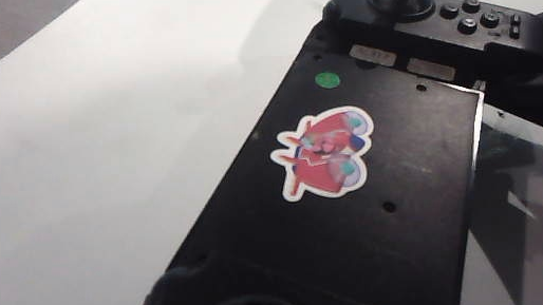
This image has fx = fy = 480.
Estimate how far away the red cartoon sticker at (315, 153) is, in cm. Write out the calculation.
Real span ≈ 3.4 cm
Edges: (272, 158), (367, 149)
Span in the image = sqrt((367 - 272)^2 + (158 - 149)^2) = 95 px
Distance from the camera = focal length * real span / span in the image = 480 * 3.4 / 95 = 17.2 cm
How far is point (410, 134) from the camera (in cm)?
17.6
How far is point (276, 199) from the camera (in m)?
0.149
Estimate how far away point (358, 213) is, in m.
0.148
